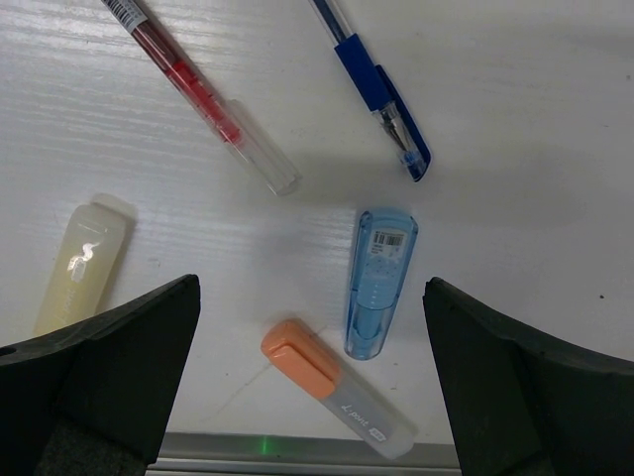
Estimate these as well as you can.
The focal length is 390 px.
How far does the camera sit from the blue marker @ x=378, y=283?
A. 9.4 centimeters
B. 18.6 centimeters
B
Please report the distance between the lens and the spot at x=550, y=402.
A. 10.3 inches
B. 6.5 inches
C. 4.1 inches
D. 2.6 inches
D
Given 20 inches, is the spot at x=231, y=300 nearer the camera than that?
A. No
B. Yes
B
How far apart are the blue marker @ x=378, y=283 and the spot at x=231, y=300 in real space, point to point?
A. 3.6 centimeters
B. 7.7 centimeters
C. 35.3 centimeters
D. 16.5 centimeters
B
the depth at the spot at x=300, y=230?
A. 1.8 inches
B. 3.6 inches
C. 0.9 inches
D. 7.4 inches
D
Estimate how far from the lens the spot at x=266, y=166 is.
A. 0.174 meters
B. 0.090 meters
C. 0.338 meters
A
